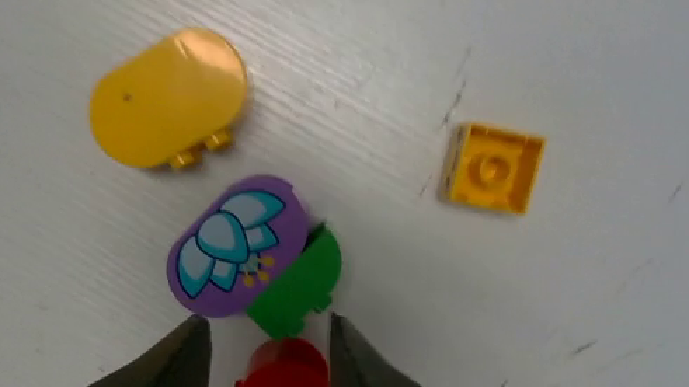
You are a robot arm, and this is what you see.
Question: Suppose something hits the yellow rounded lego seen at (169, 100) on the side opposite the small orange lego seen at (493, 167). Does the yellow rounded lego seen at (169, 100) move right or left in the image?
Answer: right

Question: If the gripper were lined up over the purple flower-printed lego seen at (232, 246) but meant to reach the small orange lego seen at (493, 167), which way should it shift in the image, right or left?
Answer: right

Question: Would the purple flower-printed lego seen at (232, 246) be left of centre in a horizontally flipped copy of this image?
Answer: no

